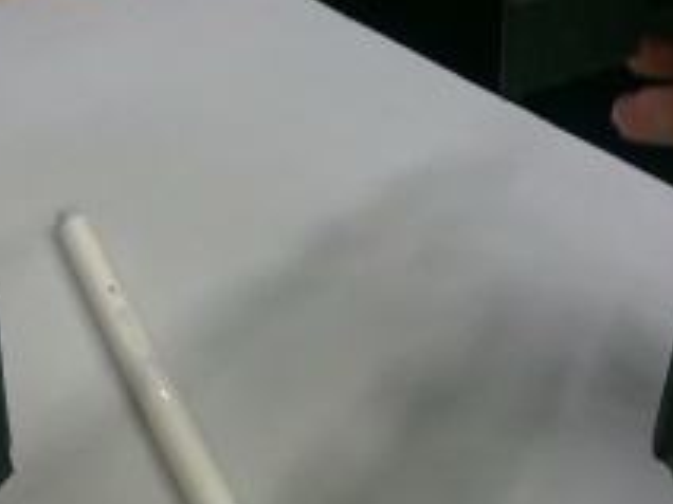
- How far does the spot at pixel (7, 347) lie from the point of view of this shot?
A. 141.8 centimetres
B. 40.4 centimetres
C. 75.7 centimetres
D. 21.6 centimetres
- D
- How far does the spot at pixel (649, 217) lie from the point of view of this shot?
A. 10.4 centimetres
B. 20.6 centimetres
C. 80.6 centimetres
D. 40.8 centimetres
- D
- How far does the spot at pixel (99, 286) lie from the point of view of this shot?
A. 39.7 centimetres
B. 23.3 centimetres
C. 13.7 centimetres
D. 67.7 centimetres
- B
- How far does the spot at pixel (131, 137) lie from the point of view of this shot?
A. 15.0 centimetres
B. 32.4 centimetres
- B
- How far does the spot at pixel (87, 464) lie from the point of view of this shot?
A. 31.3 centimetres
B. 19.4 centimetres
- B
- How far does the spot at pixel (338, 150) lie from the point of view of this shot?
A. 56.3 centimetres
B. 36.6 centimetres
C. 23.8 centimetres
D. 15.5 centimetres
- B
